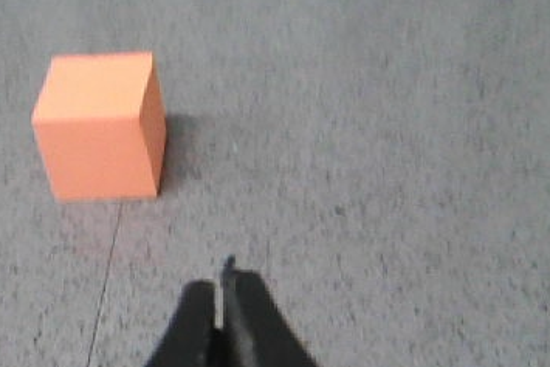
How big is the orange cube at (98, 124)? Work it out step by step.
Real size ≈ 8.3 cm
Endpoints: (96, 54), (101, 196)
Size in the image = sqrt((101 - 96)^2 + (196 - 54)^2) = 142 px
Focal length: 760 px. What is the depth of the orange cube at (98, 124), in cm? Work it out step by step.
Distance from the camera = focal length * real size / size in the image = 760 * 8.3 / 142 = 44.4 cm
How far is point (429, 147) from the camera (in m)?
0.46
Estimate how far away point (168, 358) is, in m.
0.09
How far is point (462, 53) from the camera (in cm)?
52.7
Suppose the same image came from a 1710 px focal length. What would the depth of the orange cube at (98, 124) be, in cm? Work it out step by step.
Distance from the camera = focal length * real size / size in the image = 1710 * 8.3 / 142 = 100.0 cm
